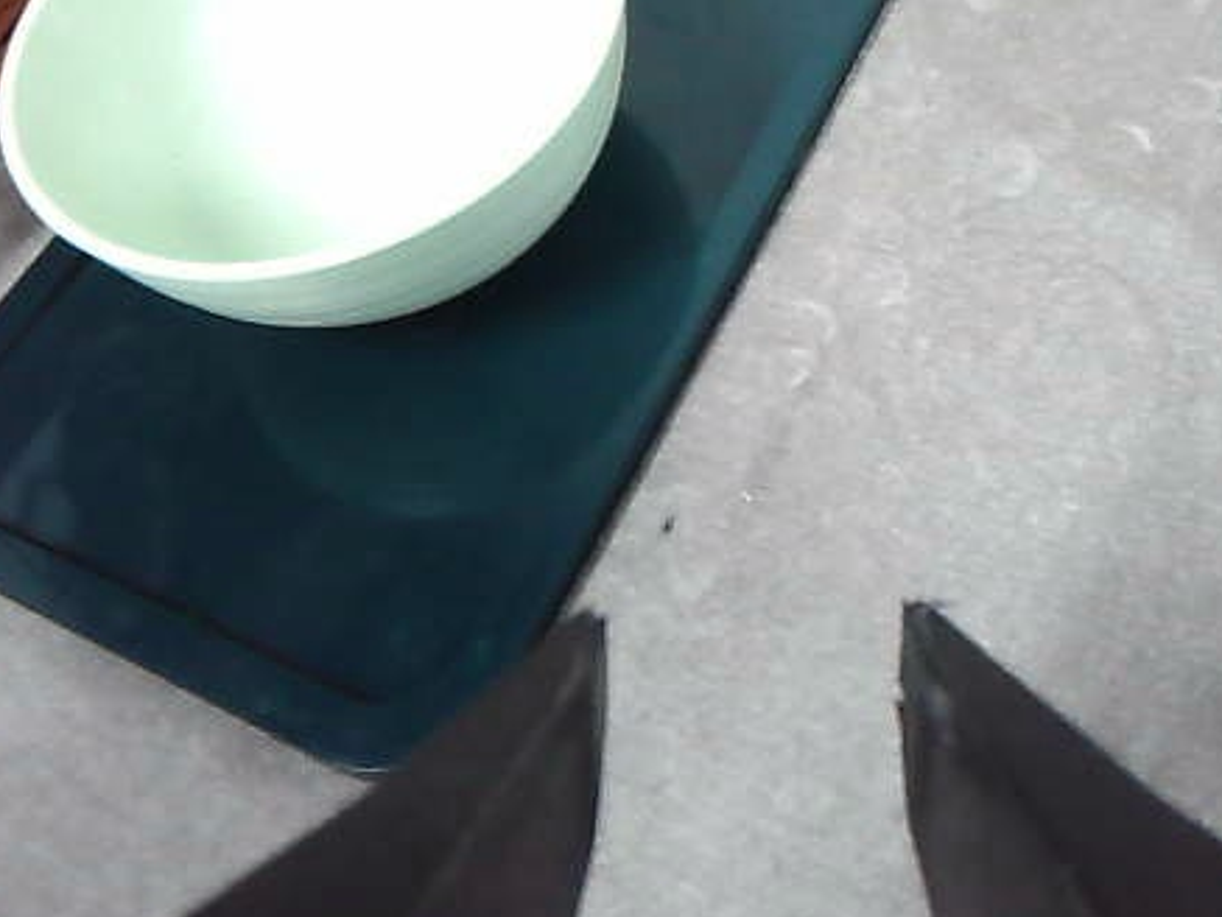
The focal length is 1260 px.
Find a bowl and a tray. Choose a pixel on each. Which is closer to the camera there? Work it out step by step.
Bowl: pixel (311, 82), depth ≈ 31.4 cm
Tray: pixel (322, 529), depth ≈ 27.2 cm
Comparison: 27.2 < 31.4
Answer: tray
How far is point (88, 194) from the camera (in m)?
0.262
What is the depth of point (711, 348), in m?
0.287
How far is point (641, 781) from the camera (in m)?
0.241
